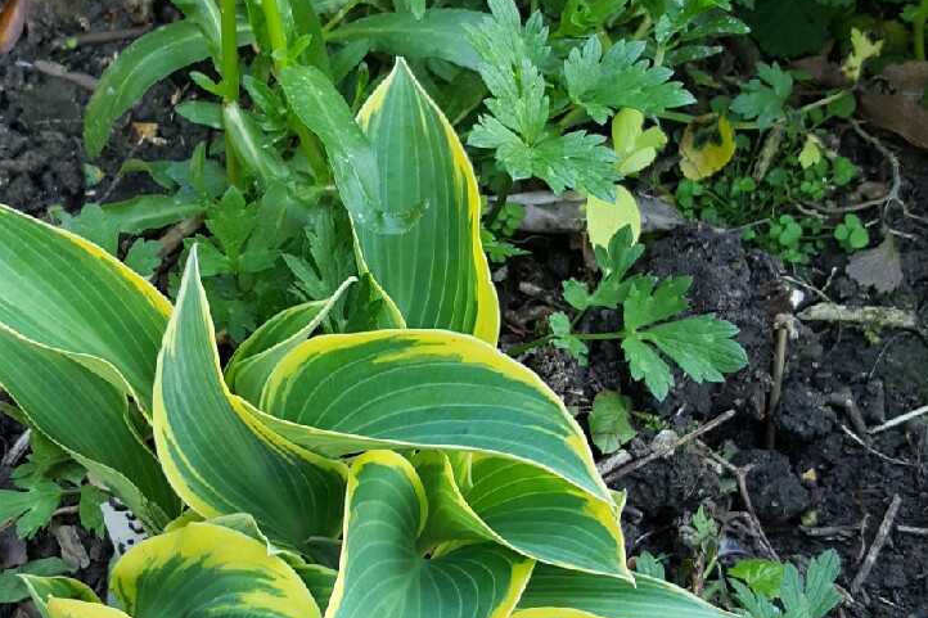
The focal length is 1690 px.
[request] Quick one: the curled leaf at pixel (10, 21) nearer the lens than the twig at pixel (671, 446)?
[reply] No.
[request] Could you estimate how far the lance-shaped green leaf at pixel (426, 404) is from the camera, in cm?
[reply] It's 65.4cm away.
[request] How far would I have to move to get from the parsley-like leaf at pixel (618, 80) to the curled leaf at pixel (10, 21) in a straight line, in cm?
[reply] roughly 38.7cm
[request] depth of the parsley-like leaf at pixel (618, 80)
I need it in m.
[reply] The parsley-like leaf at pixel (618, 80) sits about 0.726m away.
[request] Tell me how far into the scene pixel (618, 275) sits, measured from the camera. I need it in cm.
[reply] Close to 75.9cm.
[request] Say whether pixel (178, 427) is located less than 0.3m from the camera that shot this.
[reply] No.
